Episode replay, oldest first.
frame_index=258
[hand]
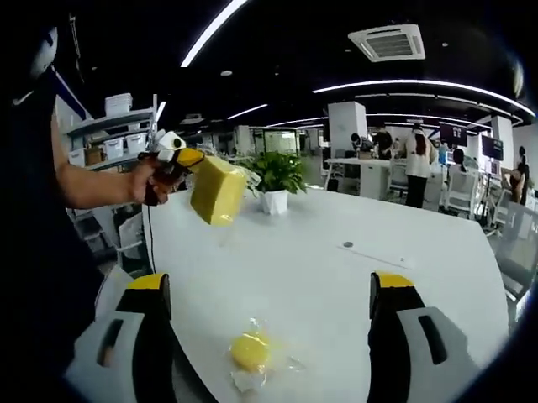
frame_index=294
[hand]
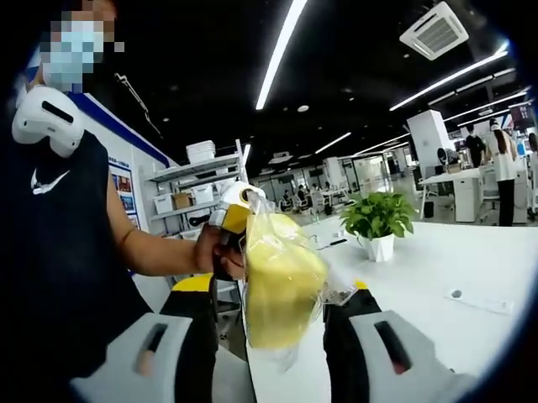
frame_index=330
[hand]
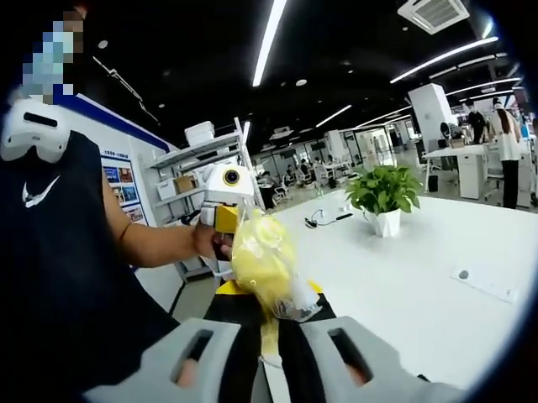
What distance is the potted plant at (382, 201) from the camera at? 552 mm
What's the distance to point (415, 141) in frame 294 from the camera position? 3820 mm
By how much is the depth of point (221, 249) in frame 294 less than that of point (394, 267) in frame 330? 218 mm
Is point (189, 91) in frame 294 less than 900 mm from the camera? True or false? false
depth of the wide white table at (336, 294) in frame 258 373 mm
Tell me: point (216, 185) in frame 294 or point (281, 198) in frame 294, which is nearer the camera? point (216, 185) in frame 294
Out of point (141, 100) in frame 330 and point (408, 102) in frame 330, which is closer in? point (141, 100) in frame 330
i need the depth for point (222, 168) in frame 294 2841 mm
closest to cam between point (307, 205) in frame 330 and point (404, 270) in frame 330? point (404, 270) in frame 330
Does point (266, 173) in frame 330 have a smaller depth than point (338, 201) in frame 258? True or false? false
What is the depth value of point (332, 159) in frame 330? 5309 mm
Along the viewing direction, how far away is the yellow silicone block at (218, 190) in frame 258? 218 mm
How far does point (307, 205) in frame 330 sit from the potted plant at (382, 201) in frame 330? 1149 mm
